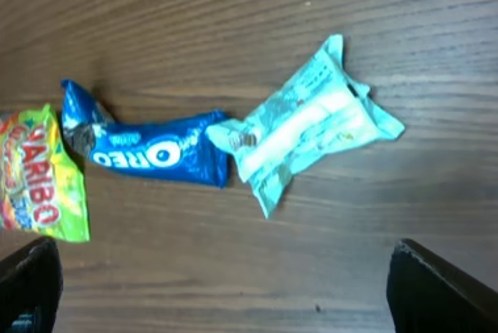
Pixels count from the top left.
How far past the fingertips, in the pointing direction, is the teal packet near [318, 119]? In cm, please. 17.8 cm.
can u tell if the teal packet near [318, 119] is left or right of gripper Right.
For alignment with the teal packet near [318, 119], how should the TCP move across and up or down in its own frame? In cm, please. 6.2 cm to the right and 5.3 cm down.
